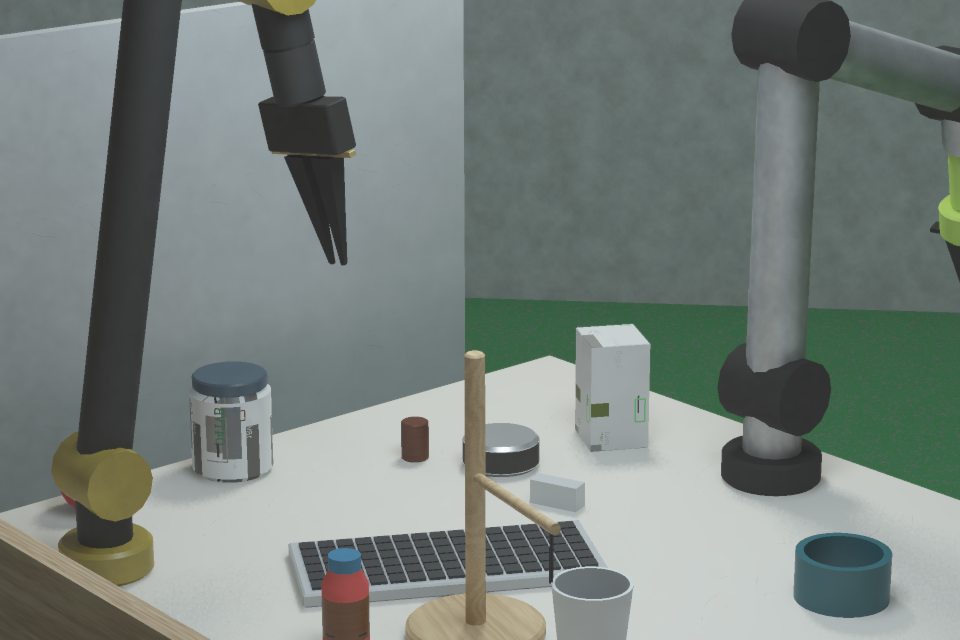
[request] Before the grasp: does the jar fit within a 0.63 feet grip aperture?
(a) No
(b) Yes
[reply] (b) Yes
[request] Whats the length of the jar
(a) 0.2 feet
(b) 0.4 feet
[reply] (b) 0.4 feet
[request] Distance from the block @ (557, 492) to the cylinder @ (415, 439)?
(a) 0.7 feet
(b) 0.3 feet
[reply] (a) 0.7 feet
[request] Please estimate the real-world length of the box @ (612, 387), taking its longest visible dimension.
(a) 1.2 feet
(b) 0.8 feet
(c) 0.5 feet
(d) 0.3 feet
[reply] (c) 0.5 feet
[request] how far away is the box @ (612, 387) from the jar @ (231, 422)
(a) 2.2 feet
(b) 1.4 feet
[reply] (b) 1.4 feet
